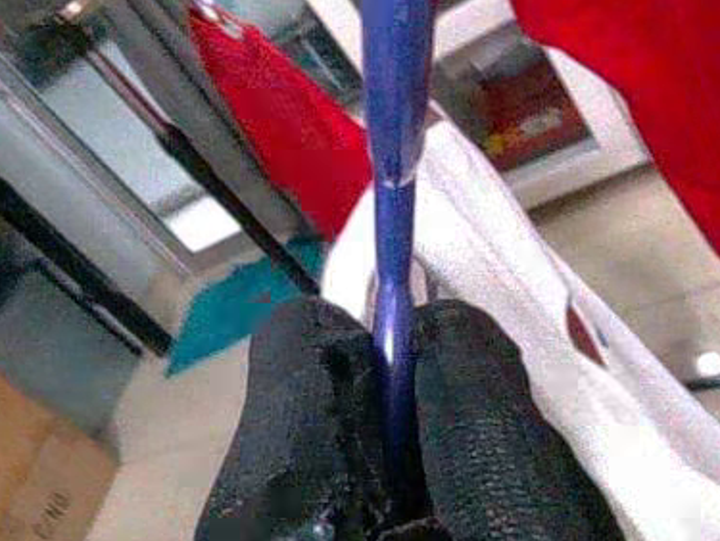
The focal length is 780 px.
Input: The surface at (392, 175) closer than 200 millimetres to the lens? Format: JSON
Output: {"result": true}
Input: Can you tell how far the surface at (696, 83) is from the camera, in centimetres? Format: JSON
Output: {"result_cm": 68.1}
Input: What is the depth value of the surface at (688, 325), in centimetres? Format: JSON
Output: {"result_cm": 113.2}
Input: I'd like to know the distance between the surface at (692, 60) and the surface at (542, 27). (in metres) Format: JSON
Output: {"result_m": 0.151}
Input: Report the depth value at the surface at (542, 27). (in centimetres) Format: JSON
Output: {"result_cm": 75.9}
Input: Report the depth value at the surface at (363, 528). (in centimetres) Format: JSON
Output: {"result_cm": 6.3}
